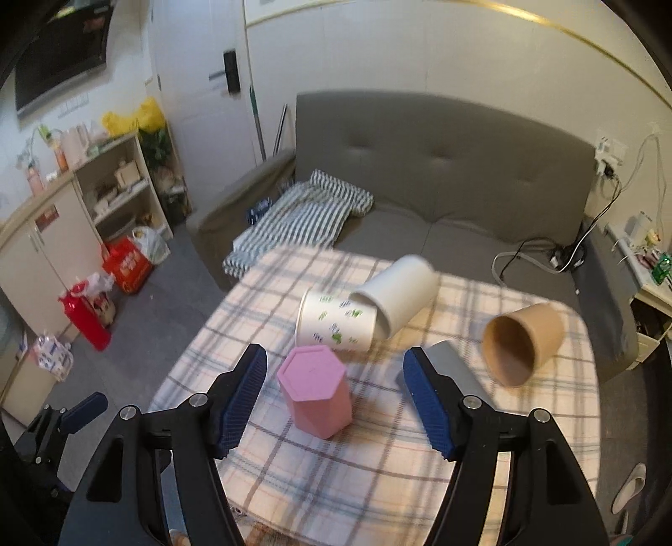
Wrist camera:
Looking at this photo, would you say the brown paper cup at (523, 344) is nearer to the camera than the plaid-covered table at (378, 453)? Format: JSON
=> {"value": false}
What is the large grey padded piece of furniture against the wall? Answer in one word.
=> Sofa
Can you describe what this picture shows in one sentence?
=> A two-fingered gripper reaches over a table with a plaid cloth holding a pink hexagonal object, several cups and a grey object, with a grey sofa, cabinets and a door in the room behind.
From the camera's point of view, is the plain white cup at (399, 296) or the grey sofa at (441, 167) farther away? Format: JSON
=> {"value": "grey sofa"}
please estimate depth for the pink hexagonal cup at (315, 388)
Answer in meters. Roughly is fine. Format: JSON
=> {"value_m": 0.18}
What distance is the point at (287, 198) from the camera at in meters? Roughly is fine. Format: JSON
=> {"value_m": 0.86}
